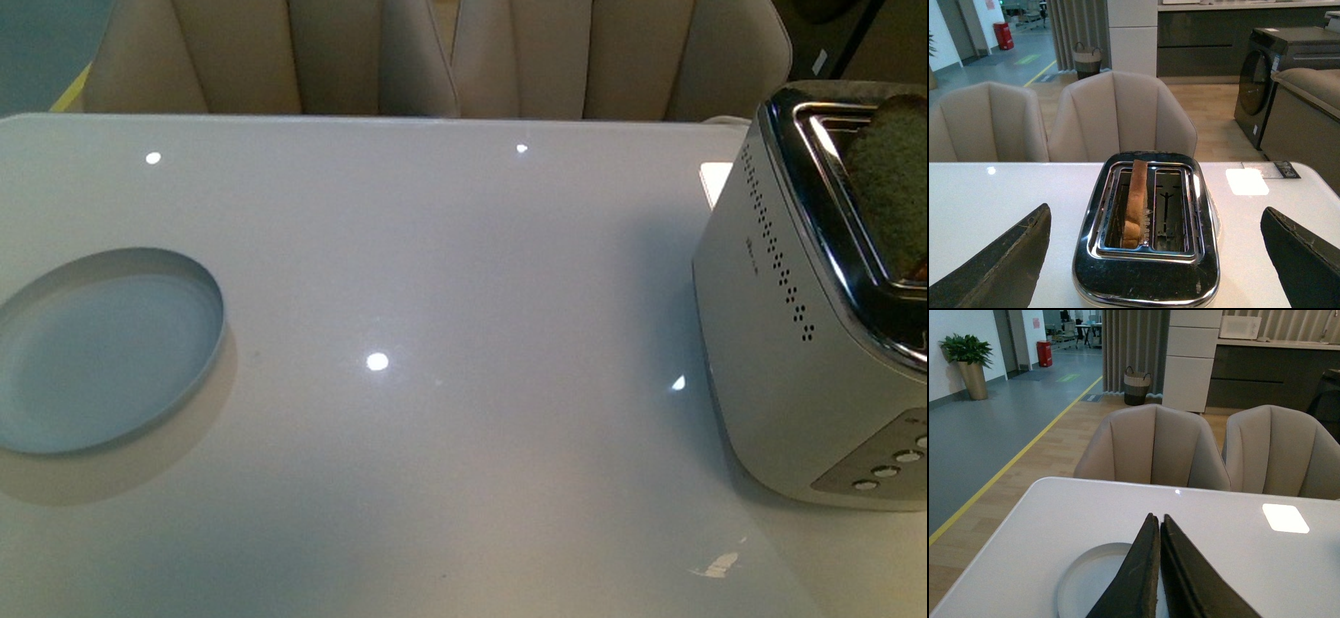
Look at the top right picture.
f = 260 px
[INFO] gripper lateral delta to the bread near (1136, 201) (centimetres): 0.6 left
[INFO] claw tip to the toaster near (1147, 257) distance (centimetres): 17.7
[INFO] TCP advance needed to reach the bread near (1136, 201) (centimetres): 14.9
